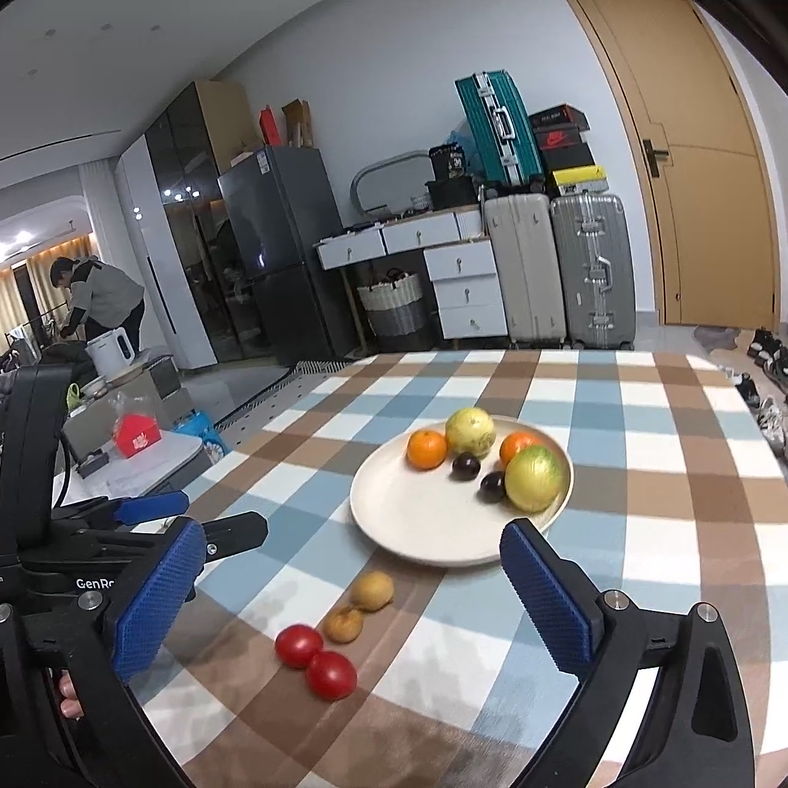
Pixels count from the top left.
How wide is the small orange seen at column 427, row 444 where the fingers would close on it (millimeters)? Approximately 43 mm.
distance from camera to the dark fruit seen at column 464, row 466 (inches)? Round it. Roughly 14 in.
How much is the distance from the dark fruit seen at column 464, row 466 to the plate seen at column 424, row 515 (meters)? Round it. About 0.06 m apart.
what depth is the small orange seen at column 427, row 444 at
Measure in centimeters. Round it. Close to 38 cm.
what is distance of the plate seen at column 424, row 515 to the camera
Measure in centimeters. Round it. About 33 cm from the camera.
